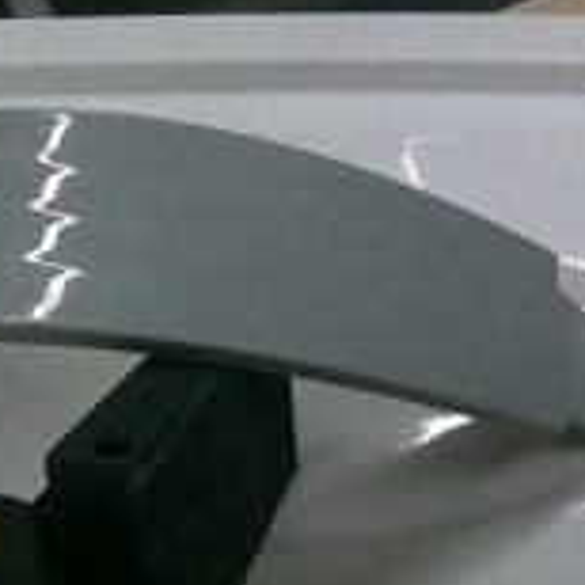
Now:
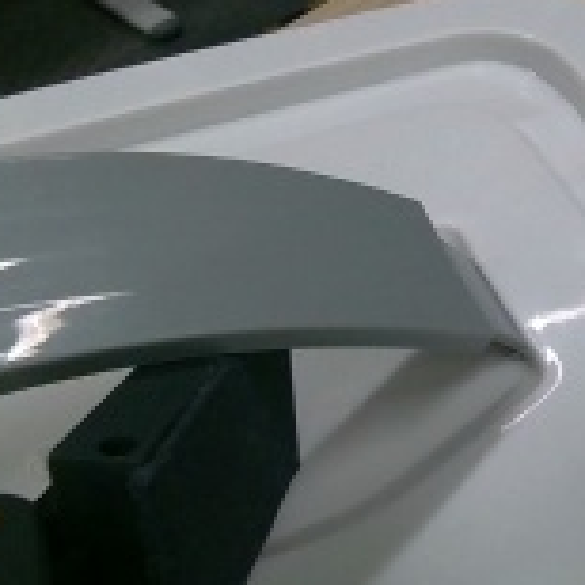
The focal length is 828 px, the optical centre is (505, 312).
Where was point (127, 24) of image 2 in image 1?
out of view
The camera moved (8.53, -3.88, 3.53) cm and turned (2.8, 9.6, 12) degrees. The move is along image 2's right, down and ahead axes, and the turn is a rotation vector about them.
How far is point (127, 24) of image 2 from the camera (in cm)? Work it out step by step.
In image 1: out of view, so can't triangulate
Depth ≈ 168.9 cm
